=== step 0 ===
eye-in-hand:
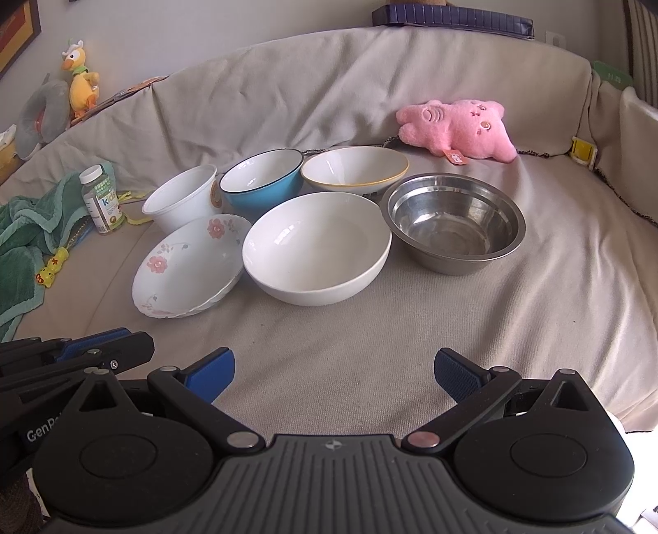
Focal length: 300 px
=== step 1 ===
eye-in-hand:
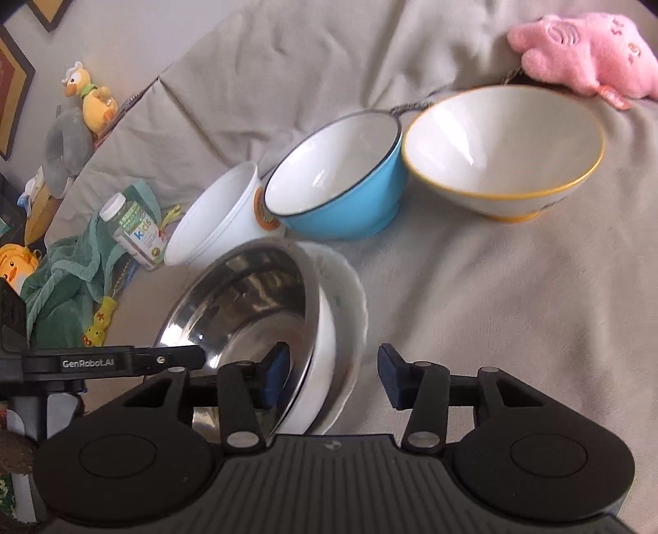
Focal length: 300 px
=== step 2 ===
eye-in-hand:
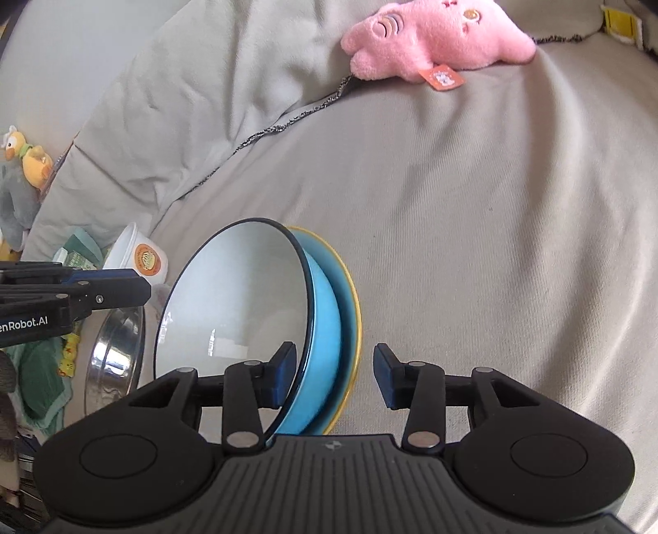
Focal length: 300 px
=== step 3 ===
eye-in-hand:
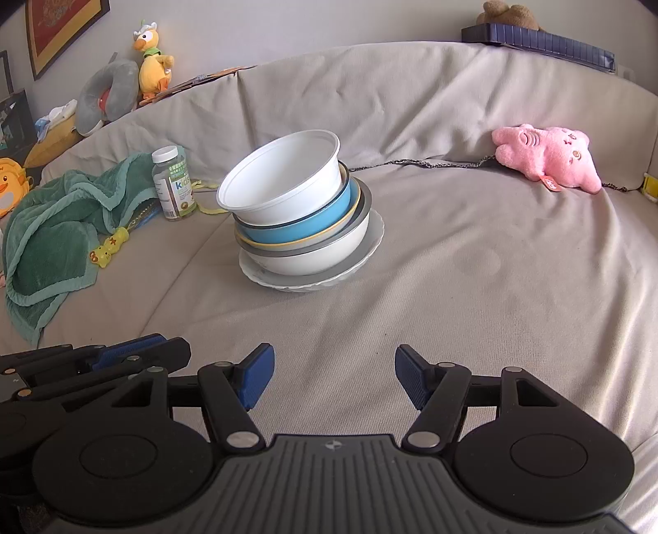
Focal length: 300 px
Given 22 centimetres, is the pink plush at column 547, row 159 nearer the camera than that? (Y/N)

N

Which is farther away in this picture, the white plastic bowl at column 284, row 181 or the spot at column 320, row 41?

the spot at column 320, row 41

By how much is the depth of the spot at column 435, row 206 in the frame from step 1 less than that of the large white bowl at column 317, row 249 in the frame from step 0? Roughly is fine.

14 centimetres

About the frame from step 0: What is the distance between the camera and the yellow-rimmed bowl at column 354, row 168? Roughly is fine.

around 47 centimetres

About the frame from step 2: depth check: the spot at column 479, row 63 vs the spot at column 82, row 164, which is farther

the spot at column 82, row 164

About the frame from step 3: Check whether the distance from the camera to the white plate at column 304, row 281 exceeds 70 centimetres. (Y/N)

N

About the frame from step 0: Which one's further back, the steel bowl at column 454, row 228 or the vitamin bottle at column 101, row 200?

the vitamin bottle

